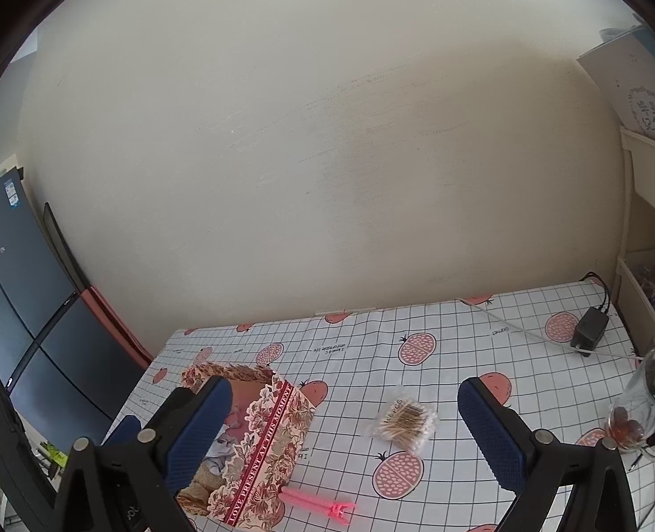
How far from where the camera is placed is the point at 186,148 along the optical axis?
536mm

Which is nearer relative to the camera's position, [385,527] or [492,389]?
[385,527]

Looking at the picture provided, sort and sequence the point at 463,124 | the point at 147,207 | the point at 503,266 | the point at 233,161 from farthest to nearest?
1. the point at 147,207
2. the point at 233,161
3. the point at 503,266
4. the point at 463,124

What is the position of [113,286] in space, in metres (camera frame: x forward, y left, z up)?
(1.108, 1.125, -0.064)

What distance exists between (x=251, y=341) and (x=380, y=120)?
0.562m

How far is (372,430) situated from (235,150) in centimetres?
56.4

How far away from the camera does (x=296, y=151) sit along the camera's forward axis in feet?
1.565

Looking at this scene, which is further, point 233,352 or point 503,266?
point 233,352

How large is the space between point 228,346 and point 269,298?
17.1 centimetres

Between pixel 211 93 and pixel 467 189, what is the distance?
0.528 m

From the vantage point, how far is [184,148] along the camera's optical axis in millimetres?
537

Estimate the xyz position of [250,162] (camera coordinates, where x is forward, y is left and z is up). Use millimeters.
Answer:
(517, 157, 214)

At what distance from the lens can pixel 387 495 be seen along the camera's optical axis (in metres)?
0.235

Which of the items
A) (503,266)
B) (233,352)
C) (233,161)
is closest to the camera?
(503,266)

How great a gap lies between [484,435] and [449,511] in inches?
9.84

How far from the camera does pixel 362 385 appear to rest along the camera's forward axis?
0.404 metres

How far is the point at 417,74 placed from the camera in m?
0.334

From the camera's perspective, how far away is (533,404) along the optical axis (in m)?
0.242

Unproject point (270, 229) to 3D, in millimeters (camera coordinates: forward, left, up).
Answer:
(597, 126, 82)

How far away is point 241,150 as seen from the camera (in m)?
0.506

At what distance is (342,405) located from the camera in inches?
15.18

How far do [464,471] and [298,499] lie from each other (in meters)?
0.212

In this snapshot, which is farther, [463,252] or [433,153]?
[463,252]
